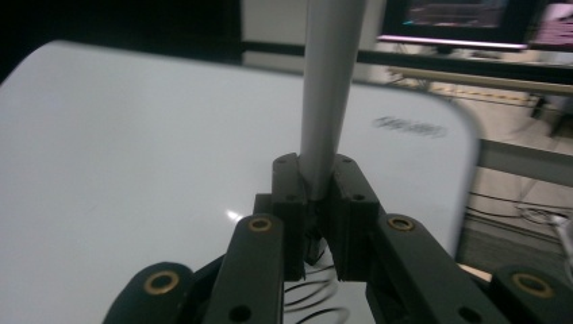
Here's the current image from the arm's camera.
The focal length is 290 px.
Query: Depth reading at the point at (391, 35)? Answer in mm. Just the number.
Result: 1465
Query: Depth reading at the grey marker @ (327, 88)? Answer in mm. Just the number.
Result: 70
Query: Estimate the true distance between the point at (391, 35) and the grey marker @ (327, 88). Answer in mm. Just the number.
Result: 1610
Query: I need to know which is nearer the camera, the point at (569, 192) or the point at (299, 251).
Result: point at (299, 251)
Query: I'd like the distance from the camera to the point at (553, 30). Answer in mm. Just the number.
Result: 1187
